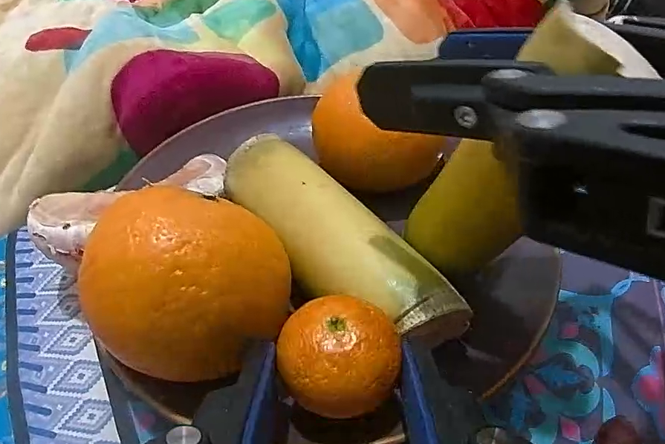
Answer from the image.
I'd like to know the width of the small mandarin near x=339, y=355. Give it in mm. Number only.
32

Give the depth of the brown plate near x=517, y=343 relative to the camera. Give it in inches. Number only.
6

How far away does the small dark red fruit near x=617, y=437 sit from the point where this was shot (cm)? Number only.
12

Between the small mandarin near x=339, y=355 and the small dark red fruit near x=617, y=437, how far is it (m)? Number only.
0.10

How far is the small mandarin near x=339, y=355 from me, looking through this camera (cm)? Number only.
11

